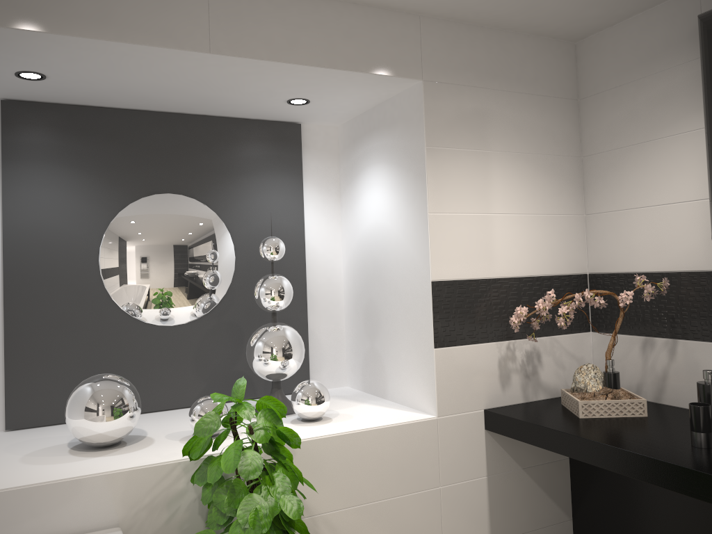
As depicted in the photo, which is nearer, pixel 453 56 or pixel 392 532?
pixel 392 532

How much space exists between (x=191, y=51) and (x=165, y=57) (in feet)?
0.39

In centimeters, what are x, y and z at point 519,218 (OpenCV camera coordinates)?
(73, -13, 278)

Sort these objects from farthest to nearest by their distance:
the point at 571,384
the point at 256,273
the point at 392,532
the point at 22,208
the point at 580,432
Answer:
1. the point at 256,273
2. the point at 571,384
3. the point at 22,208
4. the point at 392,532
5. the point at 580,432

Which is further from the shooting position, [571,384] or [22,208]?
[571,384]

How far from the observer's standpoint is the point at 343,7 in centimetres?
243

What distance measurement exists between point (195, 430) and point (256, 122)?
5.62ft

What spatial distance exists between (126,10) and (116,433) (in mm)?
1464

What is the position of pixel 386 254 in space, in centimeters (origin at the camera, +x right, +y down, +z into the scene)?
(14, 4, 288)

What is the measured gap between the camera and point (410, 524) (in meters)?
2.44

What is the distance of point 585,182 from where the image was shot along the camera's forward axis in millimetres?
2958

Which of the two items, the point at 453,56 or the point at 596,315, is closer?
the point at 453,56

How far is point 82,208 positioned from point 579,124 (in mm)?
2345

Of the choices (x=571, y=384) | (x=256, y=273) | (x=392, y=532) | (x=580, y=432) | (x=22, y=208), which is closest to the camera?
(x=580, y=432)

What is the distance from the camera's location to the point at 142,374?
2799 mm

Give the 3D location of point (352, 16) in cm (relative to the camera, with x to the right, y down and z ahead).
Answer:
(-1, -92, 245)

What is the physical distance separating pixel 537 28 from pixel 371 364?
176 cm

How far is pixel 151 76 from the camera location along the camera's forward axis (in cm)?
240

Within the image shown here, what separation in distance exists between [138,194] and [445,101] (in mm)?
1448

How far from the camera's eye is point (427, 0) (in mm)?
2468

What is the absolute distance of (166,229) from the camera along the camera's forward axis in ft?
9.31

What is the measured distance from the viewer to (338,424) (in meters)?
2.46

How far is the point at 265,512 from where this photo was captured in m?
1.80
